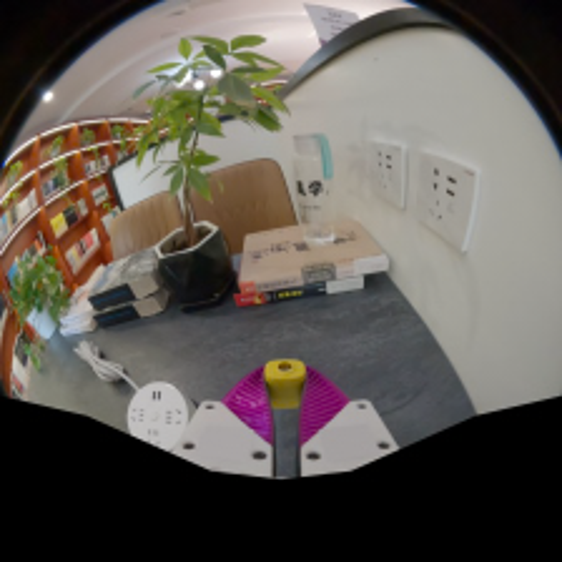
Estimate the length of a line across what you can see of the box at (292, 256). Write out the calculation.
True size: about 23.1 cm
Endpoints: (241, 265), (375, 243)
Apparent size = sqrt((375 - 241)^2 + (265 - 243)^2) = 136 px
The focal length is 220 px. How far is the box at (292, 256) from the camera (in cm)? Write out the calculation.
Distance from the camera = focal length * true size / apparent size = 220 * 23.1 / 136 = 37.4 cm
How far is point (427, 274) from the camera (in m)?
0.241
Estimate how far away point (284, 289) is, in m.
0.335
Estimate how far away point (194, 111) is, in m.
0.233
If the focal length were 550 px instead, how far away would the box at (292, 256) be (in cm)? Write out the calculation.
Distance from the camera = focal length * true size / apparent size = 550 * 23.1 / 136 = 93.4 cm
